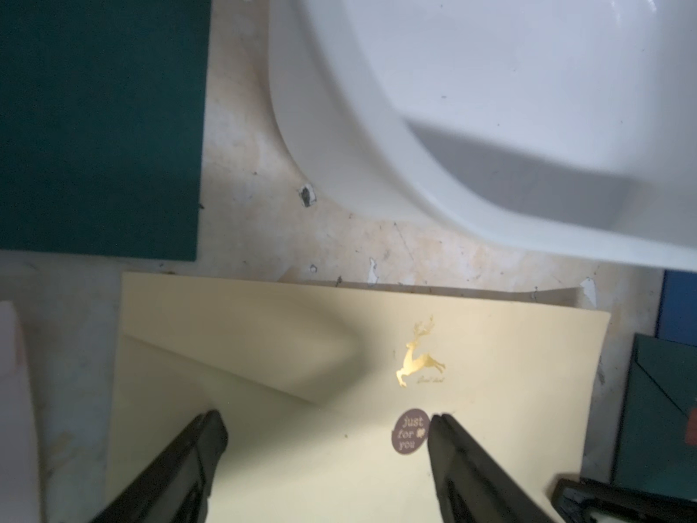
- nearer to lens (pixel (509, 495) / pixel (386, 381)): Pixel (509, 495).
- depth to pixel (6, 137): 6.7cm.
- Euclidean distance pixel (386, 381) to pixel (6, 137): 13.3cm.
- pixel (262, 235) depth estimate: 9.5cm.
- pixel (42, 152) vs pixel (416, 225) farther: Pixel (416, 225).
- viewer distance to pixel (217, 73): 8.6cm.
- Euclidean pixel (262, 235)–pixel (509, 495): 9.0cm.
